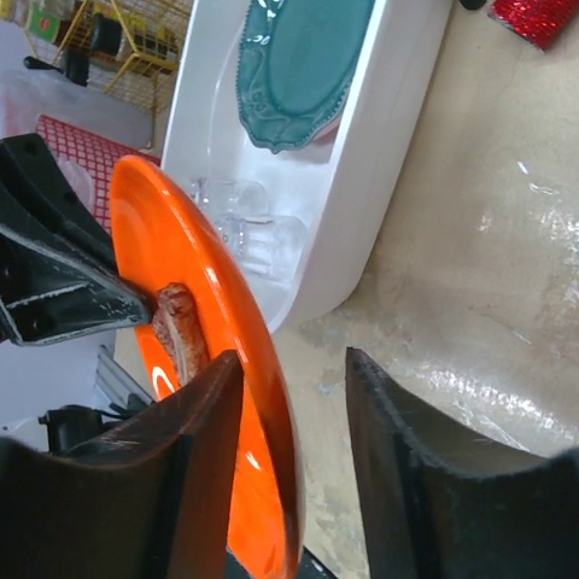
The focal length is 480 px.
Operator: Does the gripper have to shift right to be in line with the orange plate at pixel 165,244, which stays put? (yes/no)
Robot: no
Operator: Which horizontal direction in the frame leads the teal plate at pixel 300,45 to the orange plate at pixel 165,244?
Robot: left
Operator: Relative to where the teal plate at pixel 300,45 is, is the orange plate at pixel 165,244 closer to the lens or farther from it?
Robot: closer
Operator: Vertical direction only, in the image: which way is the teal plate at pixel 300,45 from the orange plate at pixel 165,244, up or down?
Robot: up
